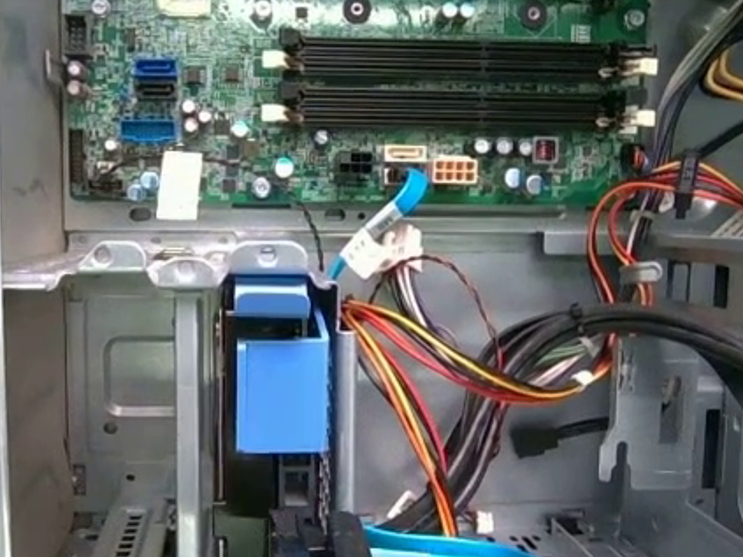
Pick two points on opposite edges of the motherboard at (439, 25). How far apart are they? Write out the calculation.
Physical size ~ 24.4 cm
Edges: (64, 25), (645, 25)
Size in pixels = 645 - 64 = 581 px
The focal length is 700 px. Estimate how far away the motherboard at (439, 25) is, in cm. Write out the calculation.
Distance = focal length * physical size / size in pixels = 700 * 24.4 / 581 = 29.4 cm
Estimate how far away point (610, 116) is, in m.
0.289
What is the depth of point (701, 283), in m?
0.264
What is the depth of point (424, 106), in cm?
29.0
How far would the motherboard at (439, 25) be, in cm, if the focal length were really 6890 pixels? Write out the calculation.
Distance = focal length * physical size / size in pixels = 6890 * 24.4 / 581 = 289.4 cm
